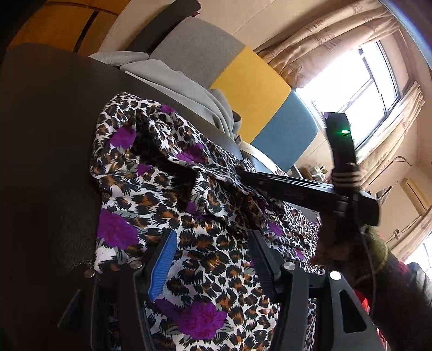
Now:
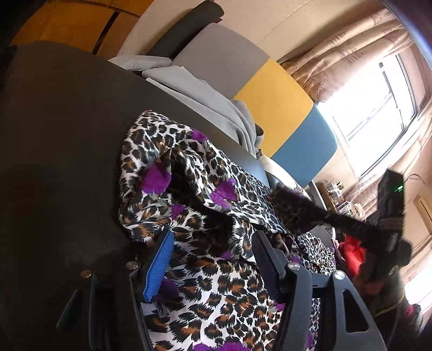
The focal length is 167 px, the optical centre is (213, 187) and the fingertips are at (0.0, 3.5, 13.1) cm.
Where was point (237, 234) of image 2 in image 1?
[200, 186]
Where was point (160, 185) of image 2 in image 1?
[127, 140]
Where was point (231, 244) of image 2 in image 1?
[194, 194]
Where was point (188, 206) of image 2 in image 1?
[155, 166]
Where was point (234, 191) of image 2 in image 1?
[202, 154]
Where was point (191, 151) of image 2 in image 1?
[160, 122]
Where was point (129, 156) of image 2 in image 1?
[103, 124]
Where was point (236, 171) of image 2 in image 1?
[205, 139]
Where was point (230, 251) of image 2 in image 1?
[194, 203]
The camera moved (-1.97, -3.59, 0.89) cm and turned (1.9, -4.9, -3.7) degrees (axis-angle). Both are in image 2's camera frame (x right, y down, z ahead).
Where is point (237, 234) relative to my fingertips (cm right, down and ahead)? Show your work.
Match in image 1: (200, 186)
Lens distortion: small
Corrected for the turn = (200, 186) rotated by (-1.9, 4.9, 3.7) degrees = (214, 191)
Disparity in y = 191 - 234 = -43 px
Pixels from centre = 191 - 187 = 4 px
Depth = (focal length * move down - pixels from centre * move ahead) / disparity = (167 * (-3.59) - 4 * 0.89) / (-43) = (-599.53 - 3.56) / (-43) = -603.09 / (-43) = 14.0 cm
Right of the camera ≈ 2.1 cm
Down from the camera ≈ 4.1 cm
From the fingertips = (right, down, depth) - fingertips = (2.1, 4.1, 14.0) - (0.0, 3.5, 13.1) = (2.1, 0.6, 0.9) cm
If I closed now, would that point be between the fingertips? maybe
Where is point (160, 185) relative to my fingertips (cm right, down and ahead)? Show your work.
Match in image 1: (127, 140)
Lens distortion: too large to triangulate
Depth by eye ≈ 11.7 cm
Right of the camera = (x - centre x) * depth / focal length = (160 - 213) * 11.7 / 167 = -3.7 cm
Down from the camera = (y - centre y) * depth / focal length = (185 - 187) * 11.7 / 167 = -0.1 cm
From the fingertips = (right, down, depth) - fingertips = (-3.7, -0.1, 11.7) - (0.0, 3.5, 13.1) = (-3.7, -3.6, -1.4) cm
If I closed now, would that point be between the fingertips? no
